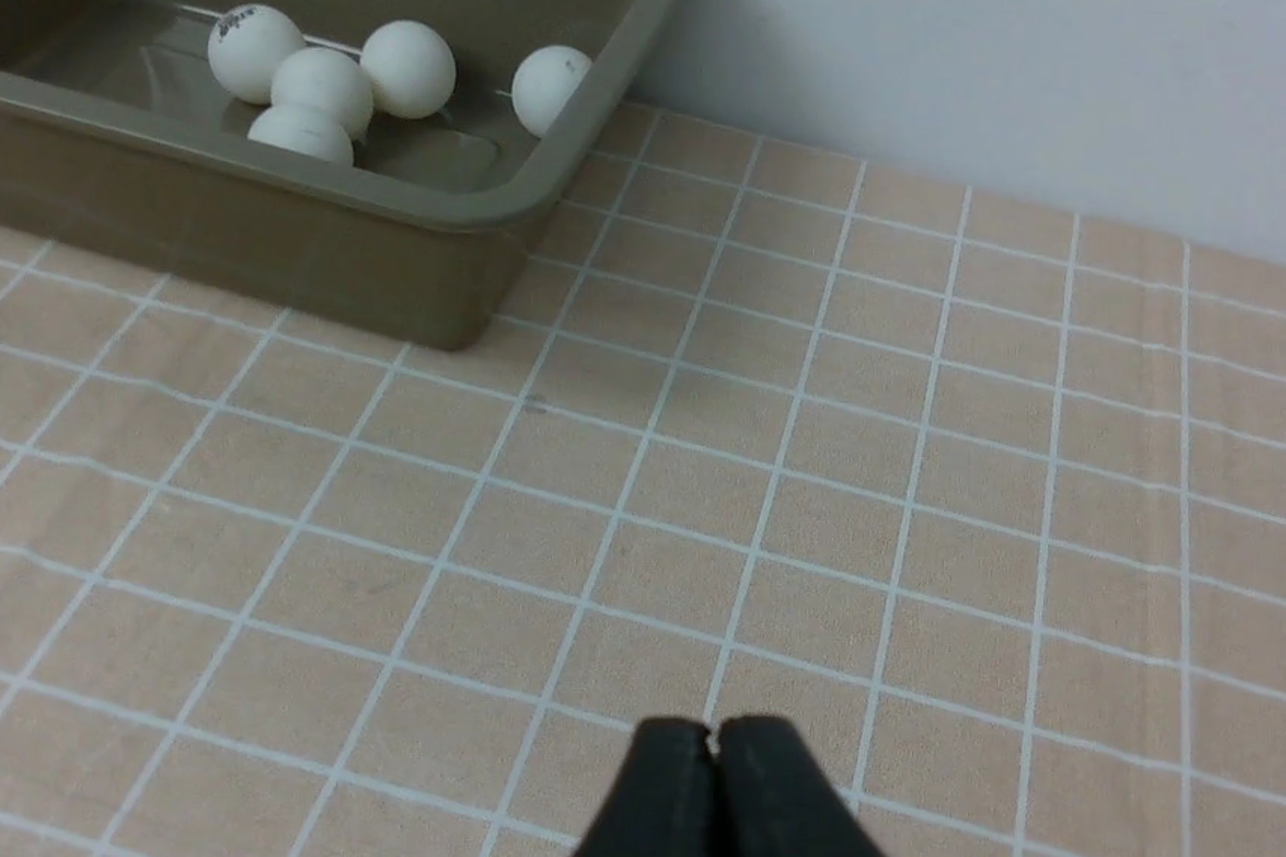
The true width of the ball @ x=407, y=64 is 4 cm.
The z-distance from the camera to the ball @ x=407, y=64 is 57 cm.
